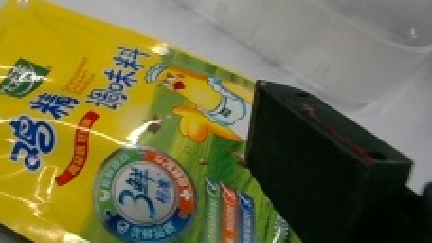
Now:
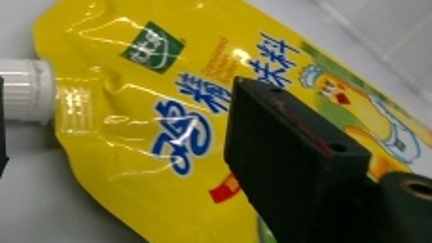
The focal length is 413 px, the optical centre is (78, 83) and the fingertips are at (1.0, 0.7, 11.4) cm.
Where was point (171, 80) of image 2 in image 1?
[27, 101]
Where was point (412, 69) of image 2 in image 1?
[273, 48]
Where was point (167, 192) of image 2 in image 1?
[23, 186]
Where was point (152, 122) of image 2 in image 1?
[9, 136]
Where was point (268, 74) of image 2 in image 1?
[119, 79]
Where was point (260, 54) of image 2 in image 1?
[115, 64]
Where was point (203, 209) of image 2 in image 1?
[50, 192]
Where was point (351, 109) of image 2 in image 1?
[184, 92]
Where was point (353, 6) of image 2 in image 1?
[213, 6]
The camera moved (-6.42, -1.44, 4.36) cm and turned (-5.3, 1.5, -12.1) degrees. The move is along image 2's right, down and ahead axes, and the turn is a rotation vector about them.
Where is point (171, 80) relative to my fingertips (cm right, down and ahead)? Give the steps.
In image 1: (27, 101)
Lens distortion: small
Without the rotation = (27, 101) rotated by (5.3, -1.5, 12.1) degrees = (17, 51)
Disparity in x = 17 - 171 = -154 px
Pixels from centre = 17 - 78 = -61 px
Depth = (focal length × move right - pixels from centre × move ahead) / disparity = (413 × (-6.42) - (-61) × 4.36) / (-154) = (-2651.46 - (-265.96)) / (-154) = -2385.5 / (-154) = 15.5 cm
Right of the camera = (x - centre x) × depth / focal length = (171 - 78) × 15.5 / 413 = 3.5 cm
Down from the camera = (y - centre y) × depth / focal length = (80 - 83) × 15.5 / 413 = -0.1 cm
From the fingertips = (right, down, depth) - fingertips = (3.5, -0.1, 15.5) - (1.0, 0.7, 11.4) = (2.5, -0.8, 4.1) cm
Between the fingers? no
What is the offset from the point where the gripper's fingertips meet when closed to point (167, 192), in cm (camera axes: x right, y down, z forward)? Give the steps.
In image 1: (23, 186)
Lens distortion: small
Without the rotation = (23, 186) rotated by (5.3, -1.5, 12.1) degrees = (-3, 132)
Disparity in x = -3 - 167 = -170 px
Pixels from centre = -3 - 78 = -81 px
Depth = (focal length × move right - pixels from centre × move ahead) / disparity = (413 × (-6.42) - (-81) × 4.36) / (-170) = (-2651.46 - (-353.16)) / (-170) = -2298.3 / (-170) = 13.5 cm
Right of the camera = (x - centre x) × depth / focal length = (167 - 78) × 13.5 / 413 = 2.9 cm
Down from the camera = (y - centre y) × depth / focal length = (192 - 83) × 13.5 / 413 = 3.6 cm
From the fingertips = (right, down, depth) - fingertips = (2.9, 3.6, 13.5) - (1.0, 0.7, 11.4) = (1.9, 2.9, 2.1) cm
Between the fingers? no
